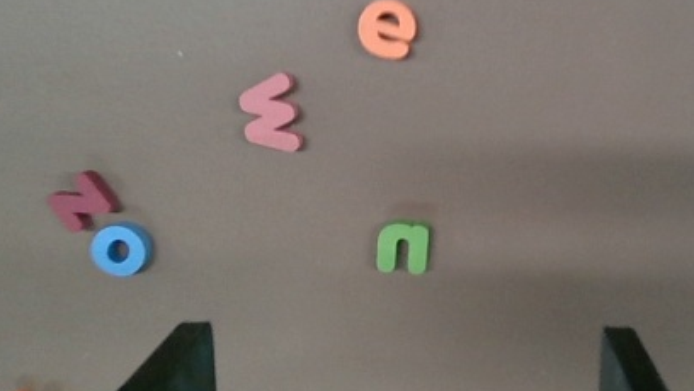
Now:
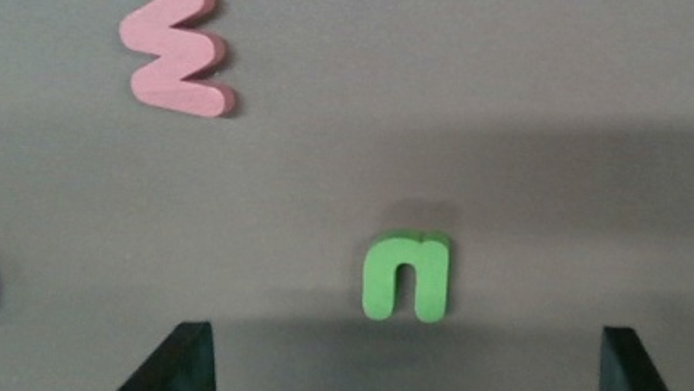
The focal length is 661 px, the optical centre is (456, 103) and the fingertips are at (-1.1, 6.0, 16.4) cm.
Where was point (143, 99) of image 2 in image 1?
[251, 140]
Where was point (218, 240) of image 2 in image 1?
[290, 224]
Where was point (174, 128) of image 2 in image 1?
[267, 157]
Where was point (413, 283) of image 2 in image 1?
[407, 250]
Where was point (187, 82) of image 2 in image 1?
[277, 131]
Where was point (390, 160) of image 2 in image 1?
[394, 177]
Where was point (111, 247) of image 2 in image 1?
[225, 227]
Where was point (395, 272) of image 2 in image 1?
[396, 244]
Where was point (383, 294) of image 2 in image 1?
[389, 257]
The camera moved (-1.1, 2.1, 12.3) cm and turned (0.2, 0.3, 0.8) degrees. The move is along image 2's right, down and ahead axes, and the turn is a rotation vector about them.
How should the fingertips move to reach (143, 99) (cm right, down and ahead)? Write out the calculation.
In image 1: (251, 140)
Lens distortion: small
With the camera's turn undone = (251, 140) rotated by (-0.2, -0.3, -0.8) degrees = (248, 145)
Shift in x = 248 - 143 = 105 px
Pixels from centre = 248 - 456 = -208 px
Depth = (focal length × move right - pixels from centre × move ahead) / shift = (661 × (-1.1) - (-208) × 12.3) / 105 = (-727.1 - (-2558.4)) / 105 = 1831.3 / 105 = 17.4 cm
Right of the camera = (x - centre x) × depth / focal length = (143 - 456) × 17.4 / 661 = -8.2 cm
Down from the camera = (y - centre y) × depth / focal length = (99 - 103) × 17.4 / 661 = -0.1 cm
From the fingertips = (right, down, depth) - fingertips = (-8.2, -0.1, 17.4) - (-1.1, 6.0, 16.4) = (-7.1, -6.1, 1.0) cm
Would the fingertips close on that exact spot? no
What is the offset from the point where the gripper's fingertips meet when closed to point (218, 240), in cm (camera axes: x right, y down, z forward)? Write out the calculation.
In image 1: (290, 224)
Lens distortion: small
With the camera's turn undone = (290, 224) rotated by (-0.2, -0.3, -0.8) degrees = (288, 229)
Shift in x = 288 - 218 = 70 px
Pixels from centre = 288 - 456 = -168 px
Depth = (focal length × move right - pixels from centre × move ahead) / shift = (661 × (-1.1) - (-168) × 12.3) / 70 = (-727.1 - (-2066.4)) / 70 = 1339.3 / 70 = 19.1 cm
Right of the camera = (x - centre x) × depth / focal length = (218 - 456) × 19.1 / 661 = -6.9 cm
Down from the camera = (y - centre y) × depth / focal length = (240 - 103) × 19.1 / 661 = 4.0 cm
From the fingertips = (right, down, depth) - fingertips = (-6.9, 4.0, 19.1) - (-1.1, 6.0, 16.4) = (-5.8, -2.0, 2.7) cm
Would the fingertips close on that exact spot? no
